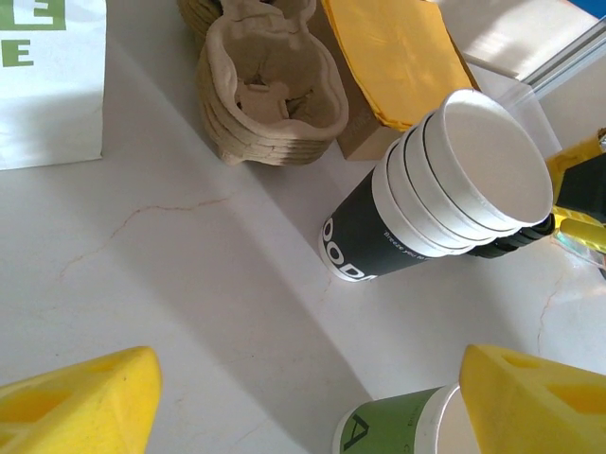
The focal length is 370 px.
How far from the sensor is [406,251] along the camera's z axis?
0.798 ft

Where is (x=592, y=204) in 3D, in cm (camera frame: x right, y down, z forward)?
(23.2, -1.7, 29.6)

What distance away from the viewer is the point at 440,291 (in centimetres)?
36.9

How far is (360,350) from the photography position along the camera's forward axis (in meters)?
0.30

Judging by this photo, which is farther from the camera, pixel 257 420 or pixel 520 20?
pixel 520 20

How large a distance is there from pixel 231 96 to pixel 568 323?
0.47 meters

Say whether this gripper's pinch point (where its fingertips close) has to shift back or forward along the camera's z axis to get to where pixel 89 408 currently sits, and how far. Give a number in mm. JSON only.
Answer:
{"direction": "back", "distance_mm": 27}

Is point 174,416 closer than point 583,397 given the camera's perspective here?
No

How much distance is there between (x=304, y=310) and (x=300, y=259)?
42 millimetres

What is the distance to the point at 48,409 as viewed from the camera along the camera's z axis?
0.07m

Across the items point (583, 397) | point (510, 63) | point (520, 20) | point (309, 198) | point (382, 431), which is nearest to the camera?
point (583, 397)

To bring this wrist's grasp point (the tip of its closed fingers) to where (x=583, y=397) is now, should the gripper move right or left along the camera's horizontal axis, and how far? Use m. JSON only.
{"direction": "right", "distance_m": 0.052}

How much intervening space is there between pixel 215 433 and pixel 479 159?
22.4 centimetres

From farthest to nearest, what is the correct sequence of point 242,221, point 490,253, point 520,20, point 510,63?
1. point 510,63
2. point 520,20
3. point 490,253
4. point 242,221

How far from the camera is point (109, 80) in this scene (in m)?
0.29

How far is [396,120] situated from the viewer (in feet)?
1.11

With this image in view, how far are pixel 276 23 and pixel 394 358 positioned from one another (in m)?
0.28

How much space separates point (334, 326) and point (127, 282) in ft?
0.51

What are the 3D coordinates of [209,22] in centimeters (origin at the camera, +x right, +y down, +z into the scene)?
(-7.2, -15.7, 28.3)

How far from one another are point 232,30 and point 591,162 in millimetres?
312

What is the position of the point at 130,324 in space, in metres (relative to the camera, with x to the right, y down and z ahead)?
(-0.108, 0.061, 0.230)

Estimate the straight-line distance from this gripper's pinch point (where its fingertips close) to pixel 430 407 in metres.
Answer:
0.13

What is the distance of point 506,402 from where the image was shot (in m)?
0.07

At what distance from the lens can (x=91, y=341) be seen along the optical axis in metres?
0.22

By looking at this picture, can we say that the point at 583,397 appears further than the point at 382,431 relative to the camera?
No

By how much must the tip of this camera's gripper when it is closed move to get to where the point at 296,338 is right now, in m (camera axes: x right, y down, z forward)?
(-0.007, 0.049, 0.184)

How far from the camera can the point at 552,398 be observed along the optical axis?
6.4cm
